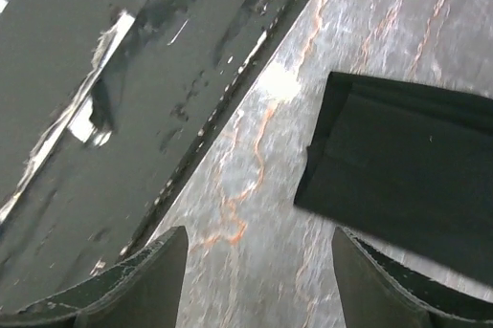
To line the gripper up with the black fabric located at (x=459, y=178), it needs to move 12.0 centimetres right.
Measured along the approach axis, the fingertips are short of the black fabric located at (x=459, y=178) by 6.8 centimetres.
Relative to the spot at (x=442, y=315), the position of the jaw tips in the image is higher.
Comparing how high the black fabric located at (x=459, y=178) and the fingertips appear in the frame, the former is higher.
